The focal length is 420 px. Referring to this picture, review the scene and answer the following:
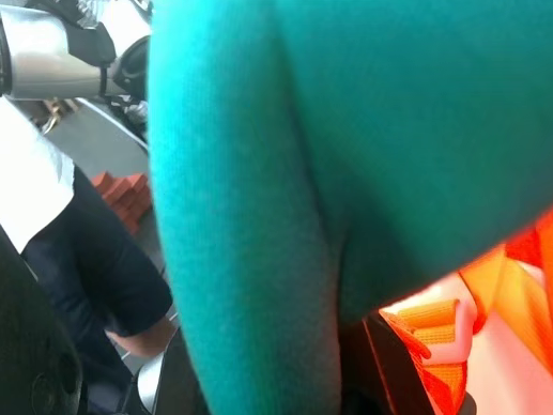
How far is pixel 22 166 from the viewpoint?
642 millimetres

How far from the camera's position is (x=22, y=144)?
0.648 metres

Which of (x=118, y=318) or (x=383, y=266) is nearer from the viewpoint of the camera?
(x=383, y=266)

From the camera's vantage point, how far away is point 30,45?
279 millimetres

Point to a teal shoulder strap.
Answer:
(251, 291)

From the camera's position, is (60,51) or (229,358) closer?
(229,358)

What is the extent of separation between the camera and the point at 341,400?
6.3cm

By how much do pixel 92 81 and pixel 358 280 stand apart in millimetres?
312

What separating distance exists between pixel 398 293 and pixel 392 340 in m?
0.014

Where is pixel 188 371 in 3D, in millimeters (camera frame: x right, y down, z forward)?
(-14, 26, 65)

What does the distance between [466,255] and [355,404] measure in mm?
27

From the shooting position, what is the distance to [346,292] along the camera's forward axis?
0.062 metres

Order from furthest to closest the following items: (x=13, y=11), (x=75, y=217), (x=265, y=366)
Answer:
(x=75, y=217)
(x=13, y=11)
(x=265, y=366)

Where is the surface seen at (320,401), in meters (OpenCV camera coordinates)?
(0.006, 0.027, 0.057)

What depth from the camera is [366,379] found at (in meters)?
0.065

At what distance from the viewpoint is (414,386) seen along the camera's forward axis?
6.5 cm

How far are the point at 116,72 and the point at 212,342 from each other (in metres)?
0.313

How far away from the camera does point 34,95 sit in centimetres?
29.5
